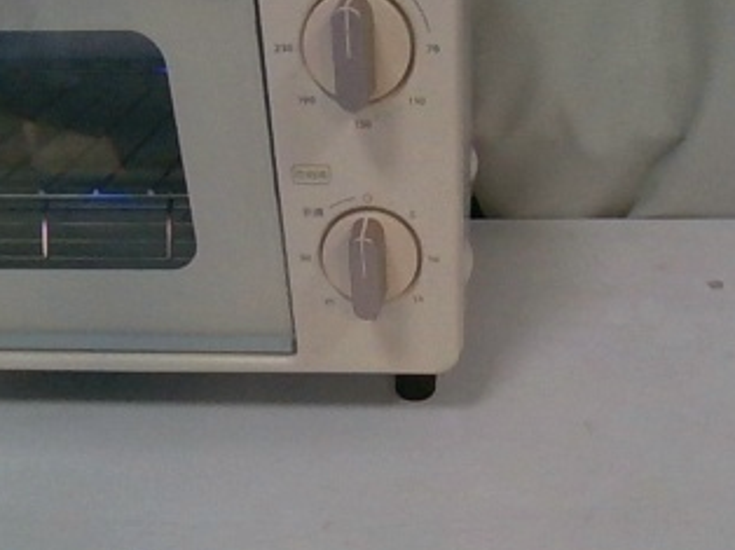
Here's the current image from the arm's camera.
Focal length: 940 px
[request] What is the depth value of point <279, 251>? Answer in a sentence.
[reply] From the viewpoint of this photo, point <279, 251> is 34.6cm away.
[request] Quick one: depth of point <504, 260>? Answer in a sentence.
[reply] The distance from the camera to point <504, 260> is 51.5cm.
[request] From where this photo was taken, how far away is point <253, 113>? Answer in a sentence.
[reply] The camera sees point <253, 113> at a depth of 32.4cm.
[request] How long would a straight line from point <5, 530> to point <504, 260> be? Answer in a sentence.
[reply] The Euclidean distance from point <5, 530> to point <504, 260> measures 29.0cm.
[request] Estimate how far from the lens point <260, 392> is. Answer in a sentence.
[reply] In this image, the depth of point <260, 392> is roughly 40.7cm.
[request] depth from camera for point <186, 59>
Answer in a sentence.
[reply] Along the camera's viewing axis, point <186, 59> is 31.9cm out.
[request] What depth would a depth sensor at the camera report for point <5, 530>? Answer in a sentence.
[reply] Looking through the camera, point <5, 530> is about 33.4cm away.
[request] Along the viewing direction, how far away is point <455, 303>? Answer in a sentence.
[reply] From where the picture was taken, point <455, 303> is about 34.8cm away.
